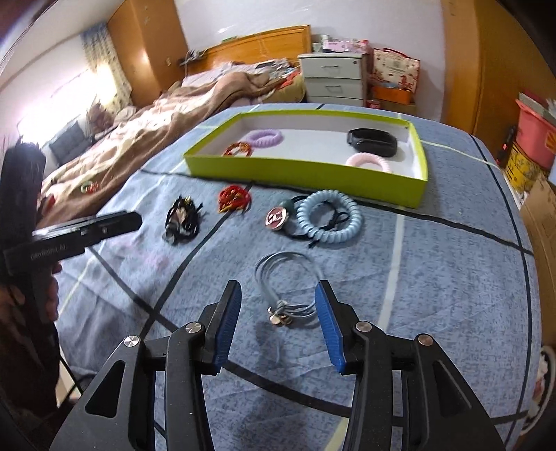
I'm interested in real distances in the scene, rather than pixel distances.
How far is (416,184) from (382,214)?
4.0 cm

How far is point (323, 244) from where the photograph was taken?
0.16 metres

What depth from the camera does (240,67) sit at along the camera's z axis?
132.6 centimetres

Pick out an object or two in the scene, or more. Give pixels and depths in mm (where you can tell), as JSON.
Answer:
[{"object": "pink coil", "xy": [368, 158], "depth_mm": 214}, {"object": "thin pale-blue band", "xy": [285, 274]}, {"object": "red bracelet", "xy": [238, 149]}, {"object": "black band", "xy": [371, 140]}, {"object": "purple coil", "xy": [266, 137], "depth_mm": 298}, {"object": "green box", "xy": [305, 170], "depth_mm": 186}]

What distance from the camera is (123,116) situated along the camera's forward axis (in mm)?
1659

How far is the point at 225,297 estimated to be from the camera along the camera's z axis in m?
0.10

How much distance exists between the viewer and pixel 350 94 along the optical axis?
3.489 ft

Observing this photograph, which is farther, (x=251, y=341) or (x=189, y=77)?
(x=189, y=77)

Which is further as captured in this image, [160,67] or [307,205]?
[160,67]

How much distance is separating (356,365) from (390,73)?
1664 mm

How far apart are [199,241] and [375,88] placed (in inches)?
61.20

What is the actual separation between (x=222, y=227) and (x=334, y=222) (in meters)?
0.10

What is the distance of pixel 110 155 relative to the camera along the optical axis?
0.65 metres

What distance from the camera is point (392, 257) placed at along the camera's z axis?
141 millimetres

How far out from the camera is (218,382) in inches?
4.10

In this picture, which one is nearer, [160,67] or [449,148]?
[449,148]

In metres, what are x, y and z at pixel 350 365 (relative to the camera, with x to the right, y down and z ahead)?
(0.026, 0.047, 0.062)

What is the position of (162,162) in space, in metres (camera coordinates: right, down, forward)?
(-0.200, -0.124, 0.323)
